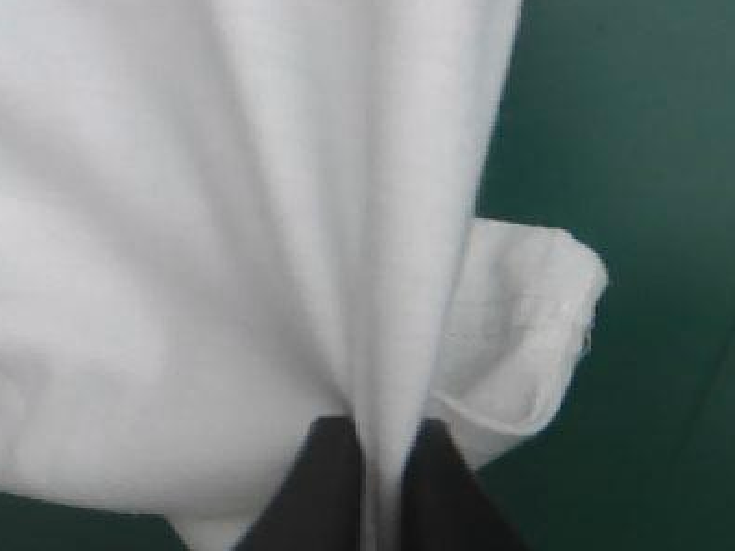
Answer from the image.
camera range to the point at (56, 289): 175 millimeters.
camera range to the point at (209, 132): 161 millimeters.
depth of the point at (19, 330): 175 millimeters.
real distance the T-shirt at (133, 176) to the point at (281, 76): 38 millimeters.
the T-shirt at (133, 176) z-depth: 171 millimeters.
